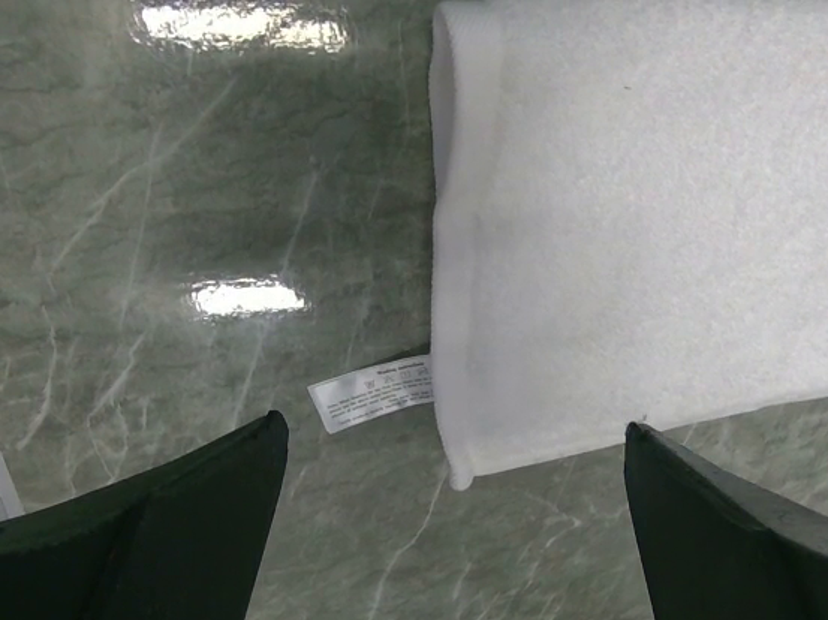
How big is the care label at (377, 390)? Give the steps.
Physical size ≈ 5.3 cm
Endpoints: (320, 410), (431, 373)
Size in the image = sqrt((431 - 320)^2 + (410 - 373)^2) = 117 px
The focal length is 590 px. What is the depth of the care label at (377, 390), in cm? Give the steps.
Distance from the camera = focal length * physical size / size in the image = 590 * 5.3 / 117 = 26.7 cm
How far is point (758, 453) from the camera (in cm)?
35.7
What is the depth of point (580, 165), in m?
0.248
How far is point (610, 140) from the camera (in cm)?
24.6
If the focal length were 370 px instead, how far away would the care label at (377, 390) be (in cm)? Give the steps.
Distance from the camera = focal length * physical size / size in the image = 370 * 5.3 / 117 = 16.8 cm
